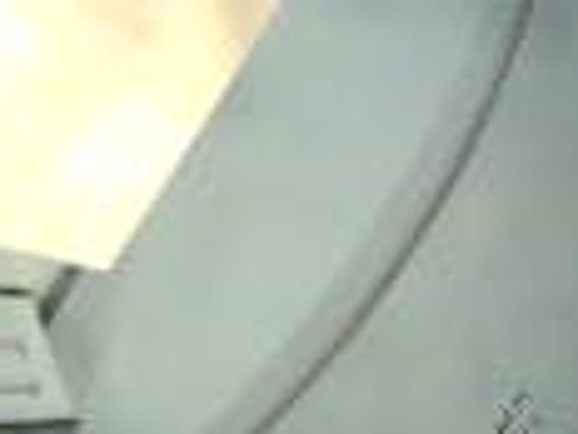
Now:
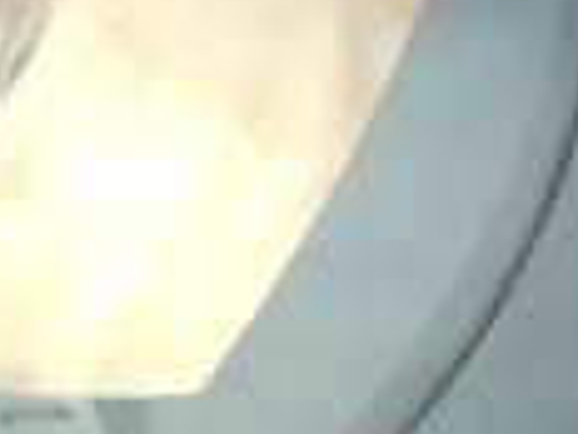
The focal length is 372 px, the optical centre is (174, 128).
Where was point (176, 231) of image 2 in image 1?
[82, 106]
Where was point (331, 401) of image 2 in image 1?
[259, 330]
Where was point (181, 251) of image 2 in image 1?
[87, 124]
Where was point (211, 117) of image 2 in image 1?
[107, 21]
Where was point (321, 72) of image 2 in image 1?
out of view
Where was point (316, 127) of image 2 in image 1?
[200, 42]
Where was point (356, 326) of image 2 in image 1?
[283, 260]
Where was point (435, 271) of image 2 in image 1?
[355, 212]
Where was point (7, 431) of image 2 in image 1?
out of view
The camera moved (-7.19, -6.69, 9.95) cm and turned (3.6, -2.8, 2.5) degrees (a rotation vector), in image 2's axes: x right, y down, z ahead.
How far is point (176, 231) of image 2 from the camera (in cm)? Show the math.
Same point in image 1: (82, 106)
Lens distortion: small
Corrected for the turn = (82, 106) rotated by (-3.6, 2.8, -2.5) degrees = (101, 133)
Parallax in y = 133 − 231 = -98 px
Pixels from centre = 133 − 128 = 5 px
Depth = (focal length × move down − pixels from centre × move ahead) ÷ parallax = (372 × (-6.69) − 5 × 9.95) ÷ (-98) = (-2488.68 − 49.75) ÷ (-98) = -2538.43 ÷ (-98) = 25.9 cm
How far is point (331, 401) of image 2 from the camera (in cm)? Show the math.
Same point in image 1: (259, 330)
Lens distortion: too large to triangulate
Depth by eye ≈ 61.0 cm
